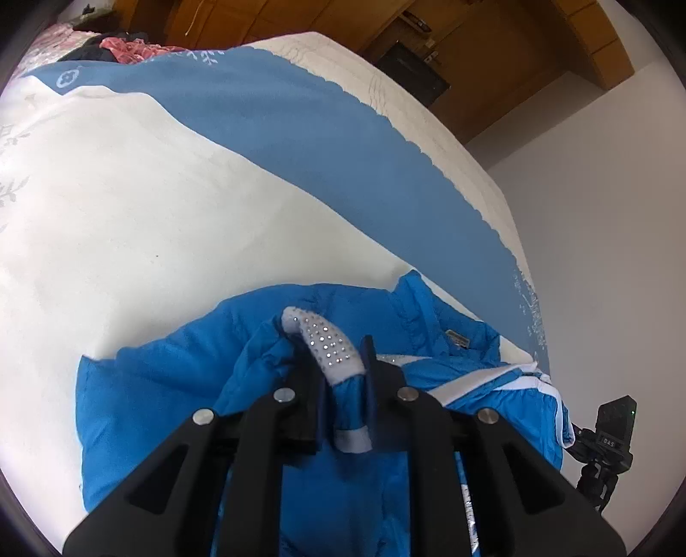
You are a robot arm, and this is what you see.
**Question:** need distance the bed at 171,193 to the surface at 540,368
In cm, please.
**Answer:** About 72.1 centimeters.

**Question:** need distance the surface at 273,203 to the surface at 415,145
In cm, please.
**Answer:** About 37.0 centimeters.

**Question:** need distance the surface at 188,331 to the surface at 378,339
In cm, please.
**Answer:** About 12.8 centimeters.

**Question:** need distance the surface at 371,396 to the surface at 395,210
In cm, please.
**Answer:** About 24.4 centimeters.

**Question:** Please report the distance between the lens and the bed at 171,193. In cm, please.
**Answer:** About 13.6 centimeters.

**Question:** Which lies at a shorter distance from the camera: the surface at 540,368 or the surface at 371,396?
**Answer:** The surface at 371,396.

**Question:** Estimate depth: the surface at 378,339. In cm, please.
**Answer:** About 18.9 centimeters.

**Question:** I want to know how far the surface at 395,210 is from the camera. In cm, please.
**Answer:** About 28.8 centimeters.

